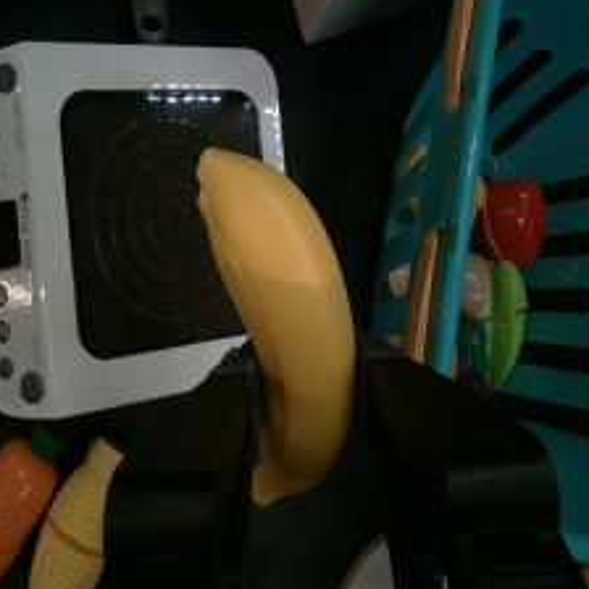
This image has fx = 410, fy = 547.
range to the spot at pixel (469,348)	29 centimetres.
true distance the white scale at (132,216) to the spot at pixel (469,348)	23 centimetres.
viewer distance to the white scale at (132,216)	24 centimetres.
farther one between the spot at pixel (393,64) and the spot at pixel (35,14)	The spot at pixel (393,64).
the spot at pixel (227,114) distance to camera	26 centimetres.
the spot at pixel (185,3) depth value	27 centimetres.
